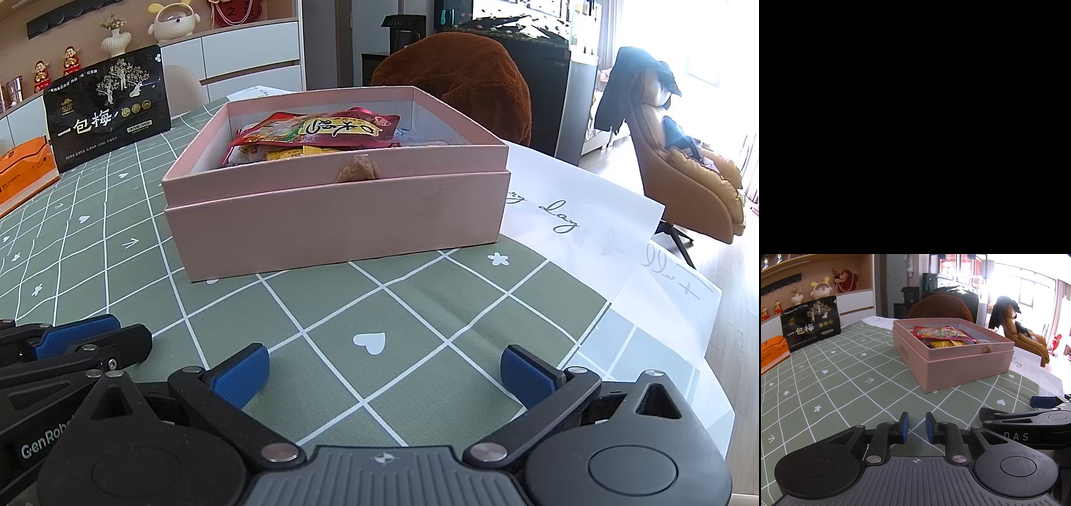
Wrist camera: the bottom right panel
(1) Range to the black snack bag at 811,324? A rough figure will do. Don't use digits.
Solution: forty-one centimetres
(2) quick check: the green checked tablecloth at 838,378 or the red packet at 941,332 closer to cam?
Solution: the green checked tablecloth
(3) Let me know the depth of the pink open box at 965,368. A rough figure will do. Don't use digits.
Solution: twenty-two centimetres
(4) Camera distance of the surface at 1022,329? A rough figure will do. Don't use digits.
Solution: one hundred fifty-two centimetres
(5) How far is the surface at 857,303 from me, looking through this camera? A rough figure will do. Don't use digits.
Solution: one hundred twenty centimetres
